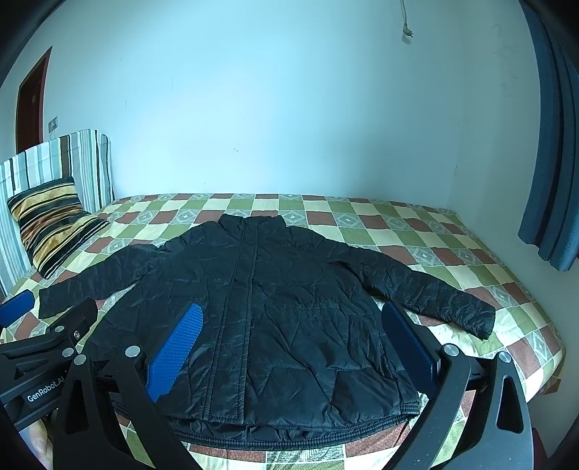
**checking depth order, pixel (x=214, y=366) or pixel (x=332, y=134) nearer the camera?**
pixel (x=214, y=366)

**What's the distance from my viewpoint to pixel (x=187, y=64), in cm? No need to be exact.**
67

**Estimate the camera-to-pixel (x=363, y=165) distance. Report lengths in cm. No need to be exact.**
92

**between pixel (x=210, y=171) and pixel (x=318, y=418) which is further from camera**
pixel (x=210, y=171)

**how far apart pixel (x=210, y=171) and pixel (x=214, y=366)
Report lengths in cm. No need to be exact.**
86

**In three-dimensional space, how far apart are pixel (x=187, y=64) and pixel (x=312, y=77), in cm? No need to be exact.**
56

